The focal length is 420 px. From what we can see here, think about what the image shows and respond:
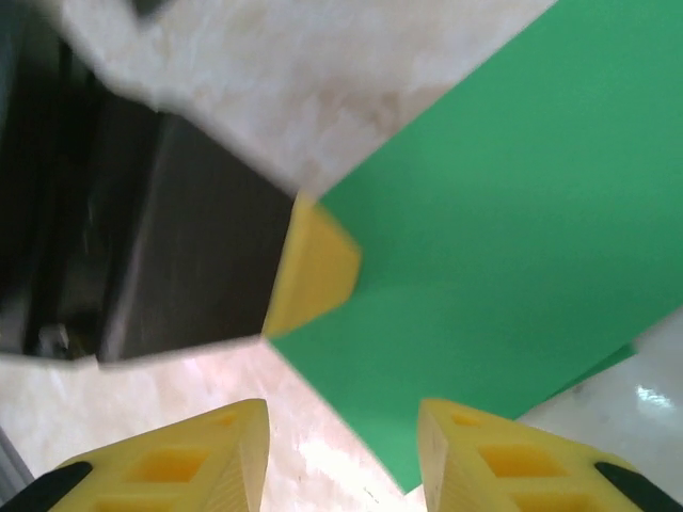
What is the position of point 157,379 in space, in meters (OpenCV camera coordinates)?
(-0.099, 0.064, 0.225)

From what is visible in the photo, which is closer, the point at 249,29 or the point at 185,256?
the point at 185,256

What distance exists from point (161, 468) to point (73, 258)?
1.68 inches

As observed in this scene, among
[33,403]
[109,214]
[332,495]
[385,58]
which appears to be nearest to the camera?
[109,214]

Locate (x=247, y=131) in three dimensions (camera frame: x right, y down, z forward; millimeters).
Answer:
(-52, -71, 231)

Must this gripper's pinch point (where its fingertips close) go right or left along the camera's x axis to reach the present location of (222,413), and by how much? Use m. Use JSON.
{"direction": "left", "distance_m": 0.024}

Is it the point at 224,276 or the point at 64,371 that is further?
the point at 64,371

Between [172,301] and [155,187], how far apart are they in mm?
23

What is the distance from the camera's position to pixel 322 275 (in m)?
0.115

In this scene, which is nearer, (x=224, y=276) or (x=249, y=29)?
(x=224, y=276)

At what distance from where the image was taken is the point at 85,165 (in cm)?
7.8

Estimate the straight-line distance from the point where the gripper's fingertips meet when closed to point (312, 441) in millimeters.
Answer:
93

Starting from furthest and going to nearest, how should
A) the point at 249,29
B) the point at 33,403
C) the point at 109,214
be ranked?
the point at 33,403, the point at 249,29, the point at 109,214

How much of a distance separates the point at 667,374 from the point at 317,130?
0.558 feet

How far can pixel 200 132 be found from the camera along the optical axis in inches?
3.27

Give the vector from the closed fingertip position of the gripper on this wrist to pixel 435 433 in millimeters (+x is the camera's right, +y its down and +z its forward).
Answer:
(17, -3, -15)

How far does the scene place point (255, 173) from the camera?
90mm

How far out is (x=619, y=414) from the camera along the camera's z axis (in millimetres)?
130

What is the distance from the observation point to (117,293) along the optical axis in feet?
0.269

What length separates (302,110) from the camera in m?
0.215

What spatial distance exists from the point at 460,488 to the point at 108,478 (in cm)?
5.2

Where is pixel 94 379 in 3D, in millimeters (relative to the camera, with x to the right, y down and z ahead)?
(-148, 71, 248)

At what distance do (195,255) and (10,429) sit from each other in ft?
0.966

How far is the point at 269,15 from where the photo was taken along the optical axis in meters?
0.242

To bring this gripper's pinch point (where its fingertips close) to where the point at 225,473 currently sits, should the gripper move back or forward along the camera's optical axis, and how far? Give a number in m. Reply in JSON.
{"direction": "back", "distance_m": 0.030}

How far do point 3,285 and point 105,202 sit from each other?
0.023 metres

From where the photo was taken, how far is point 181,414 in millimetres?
212
